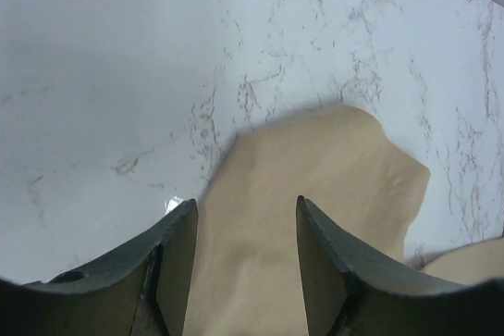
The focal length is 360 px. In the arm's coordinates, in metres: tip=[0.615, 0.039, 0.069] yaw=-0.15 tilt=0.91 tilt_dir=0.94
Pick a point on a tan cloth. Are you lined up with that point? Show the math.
Tan cloth: at (332, 157)
Spot straight below the gripper: (196, 186)
Error right in the image: about 0.097 m
Error up in the image: about 0.011 m
Image right, in the arm's axes = (cos(yaw), sin(yaw)) = (cos(-0.15), sin(-0.15)) = (0.989, -0.149)
Image up, in the arm's axes = (-sin(yaw), cos(yaw)) = (0.149, 0.989)
Move = error right * image right + error up * image up = 0.097 * (0.989, -0.149) + 0.011 * (0.149, 0.989) = (0.098, -0.004) m
New position = tip + move = (0.615, 0.039) + (0.098, -0.004) = (0.713, 0.035) m
Length of the move = sqrt(0.098^2 + (-0.004)^2) = 0.098 m
Lined up (within 0.02 m)? 0.098 >= 0.02, so no
